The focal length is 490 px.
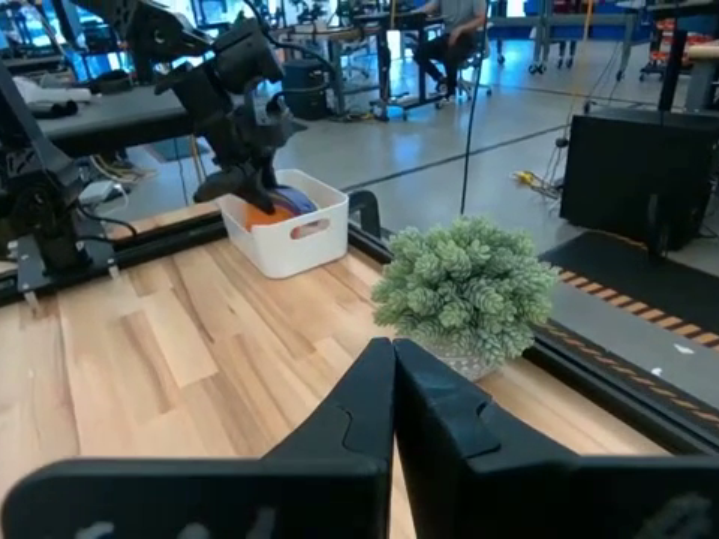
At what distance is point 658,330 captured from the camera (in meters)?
1.86

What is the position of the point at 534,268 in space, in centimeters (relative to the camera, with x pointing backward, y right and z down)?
(-40.7, 14.6, -0.1)

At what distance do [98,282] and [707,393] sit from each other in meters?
1.79

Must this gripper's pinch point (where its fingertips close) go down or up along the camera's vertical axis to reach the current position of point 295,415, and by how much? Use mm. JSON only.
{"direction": "down", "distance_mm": 112}

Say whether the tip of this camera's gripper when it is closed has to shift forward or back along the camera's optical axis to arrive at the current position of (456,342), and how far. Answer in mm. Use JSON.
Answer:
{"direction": "forward", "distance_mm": 277}

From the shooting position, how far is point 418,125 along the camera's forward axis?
4.82 meters

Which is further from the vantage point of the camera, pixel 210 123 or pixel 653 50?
pixel 653 50

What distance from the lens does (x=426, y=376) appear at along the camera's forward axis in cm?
8.3

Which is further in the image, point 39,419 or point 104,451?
point 39,419

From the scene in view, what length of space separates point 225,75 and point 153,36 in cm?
8.6

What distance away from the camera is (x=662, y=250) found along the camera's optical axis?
2.27 metres

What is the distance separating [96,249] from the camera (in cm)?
70.5

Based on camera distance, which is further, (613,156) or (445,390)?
(613,156)

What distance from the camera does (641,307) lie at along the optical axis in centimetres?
198.7

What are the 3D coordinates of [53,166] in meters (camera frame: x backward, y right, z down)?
(-0.613, -0.396, -0.133)

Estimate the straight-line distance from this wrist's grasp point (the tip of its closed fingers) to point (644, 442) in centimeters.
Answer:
36.6

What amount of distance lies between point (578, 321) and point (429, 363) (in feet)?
6.75

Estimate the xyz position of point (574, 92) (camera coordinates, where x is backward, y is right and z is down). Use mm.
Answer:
(-5049, 2227, -1840)

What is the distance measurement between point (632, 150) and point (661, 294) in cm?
68.8

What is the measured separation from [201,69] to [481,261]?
40.4cm

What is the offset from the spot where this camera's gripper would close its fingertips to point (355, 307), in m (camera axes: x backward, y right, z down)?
(-0.465, -0.013, 0.026)

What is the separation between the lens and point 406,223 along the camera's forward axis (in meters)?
2.90

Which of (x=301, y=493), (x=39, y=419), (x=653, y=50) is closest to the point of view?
(x=301, y=493)

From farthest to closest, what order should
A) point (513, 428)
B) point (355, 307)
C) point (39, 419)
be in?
1. point (355, 307)
2. point (39, 419)
3. point (513, 428)

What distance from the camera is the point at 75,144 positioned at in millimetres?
947

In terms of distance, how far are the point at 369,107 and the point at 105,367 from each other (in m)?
5.13

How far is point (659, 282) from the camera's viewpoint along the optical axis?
84.07 inches
